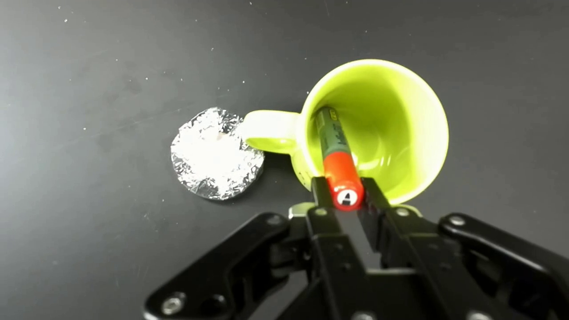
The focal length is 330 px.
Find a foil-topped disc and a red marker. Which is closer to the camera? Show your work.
Foil-topped disc: at (213, 153), depth ~ 25.5 cm
Red marker: at (339, 162), depth ~ 16.8 cm
Comparison: 16.8 < 25.5
Answer: red marker
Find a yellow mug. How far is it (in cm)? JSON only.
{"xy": [391, 120], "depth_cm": 22.9}
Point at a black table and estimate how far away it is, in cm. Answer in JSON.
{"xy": [89, 244], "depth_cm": 26.3}
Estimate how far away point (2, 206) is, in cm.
26.2
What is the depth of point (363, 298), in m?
0.075
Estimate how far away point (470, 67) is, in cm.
29.7
